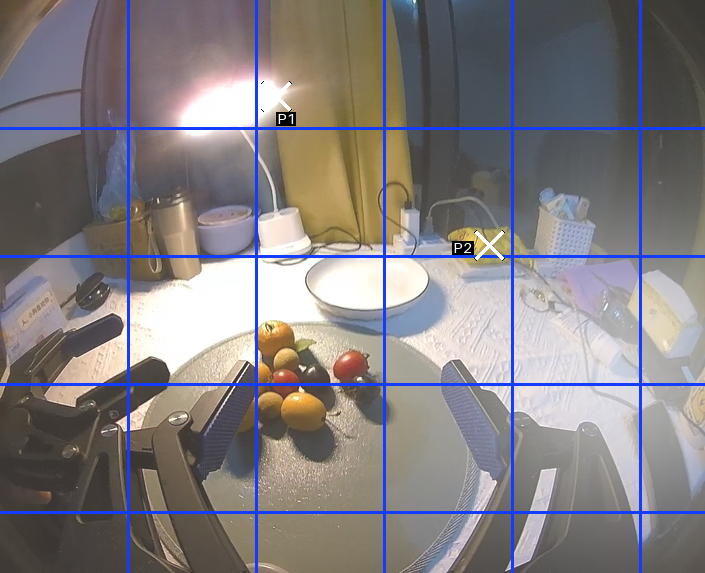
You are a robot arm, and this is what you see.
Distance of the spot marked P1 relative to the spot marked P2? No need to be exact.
approx 41 centimetres
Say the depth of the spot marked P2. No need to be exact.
39 centimetres.
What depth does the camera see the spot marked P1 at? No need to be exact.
Roughly 32 centimetres.
